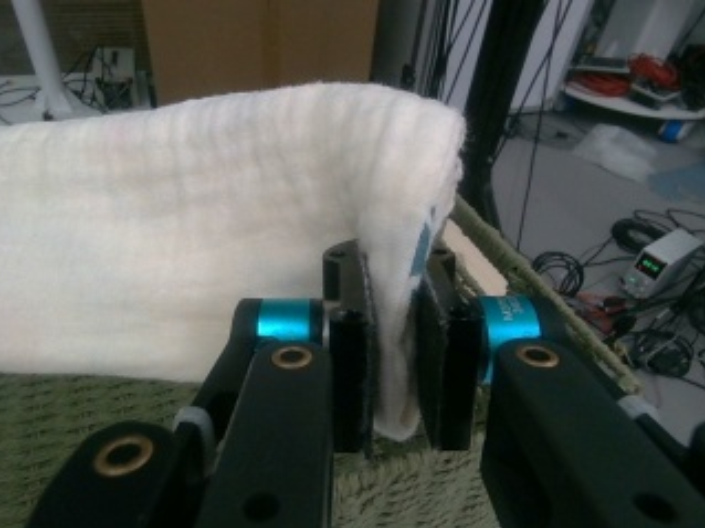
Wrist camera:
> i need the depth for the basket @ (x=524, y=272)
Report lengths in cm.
27.8 cm
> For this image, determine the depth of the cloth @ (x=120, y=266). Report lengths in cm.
15.7 cm
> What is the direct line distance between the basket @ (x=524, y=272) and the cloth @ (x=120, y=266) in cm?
21.3 cm
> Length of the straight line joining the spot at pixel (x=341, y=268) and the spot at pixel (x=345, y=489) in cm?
11.4 cm
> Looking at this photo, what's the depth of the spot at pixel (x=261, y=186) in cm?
13.9 cm
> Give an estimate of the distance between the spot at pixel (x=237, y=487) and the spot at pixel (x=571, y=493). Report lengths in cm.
3.4 cm
